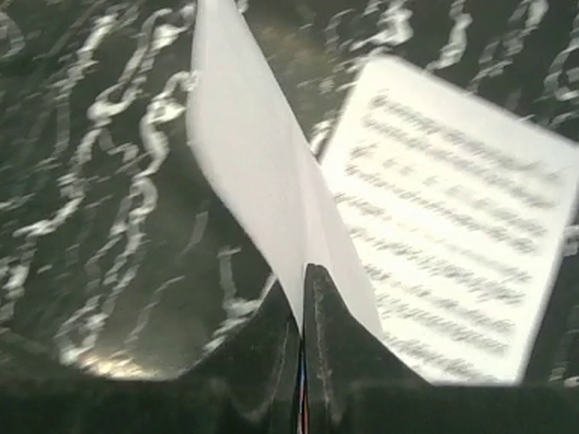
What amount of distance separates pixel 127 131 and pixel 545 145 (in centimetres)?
34.2

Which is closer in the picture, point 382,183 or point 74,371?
point 74,371

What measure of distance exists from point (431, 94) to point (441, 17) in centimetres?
6.9

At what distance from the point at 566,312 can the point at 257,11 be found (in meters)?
0.353

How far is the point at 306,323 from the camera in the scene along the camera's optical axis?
4.10 inches

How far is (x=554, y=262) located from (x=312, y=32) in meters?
0.275

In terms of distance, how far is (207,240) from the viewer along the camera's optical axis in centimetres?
45.4

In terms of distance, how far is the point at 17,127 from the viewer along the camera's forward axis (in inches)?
17.71

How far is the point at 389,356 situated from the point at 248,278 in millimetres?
369

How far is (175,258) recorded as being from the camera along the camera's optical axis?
1.479 feet

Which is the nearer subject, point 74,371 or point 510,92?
point 74,371

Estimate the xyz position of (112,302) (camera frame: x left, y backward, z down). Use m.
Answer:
(0.130, -0.443, 0.063)

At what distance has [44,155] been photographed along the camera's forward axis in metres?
0.450

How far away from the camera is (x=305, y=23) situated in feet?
1.580

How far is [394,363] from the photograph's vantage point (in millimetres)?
84

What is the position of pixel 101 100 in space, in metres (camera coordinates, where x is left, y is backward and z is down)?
(0.144, -0.458, -0.090)

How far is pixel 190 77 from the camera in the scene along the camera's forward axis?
1.531 ft

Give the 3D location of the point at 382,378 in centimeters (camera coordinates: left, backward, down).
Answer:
(-1.2, -7.9, 2.2)

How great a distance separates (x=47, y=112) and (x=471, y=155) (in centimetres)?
33.7

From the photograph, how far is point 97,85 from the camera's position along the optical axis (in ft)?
1.507

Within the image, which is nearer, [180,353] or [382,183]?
[180,353]
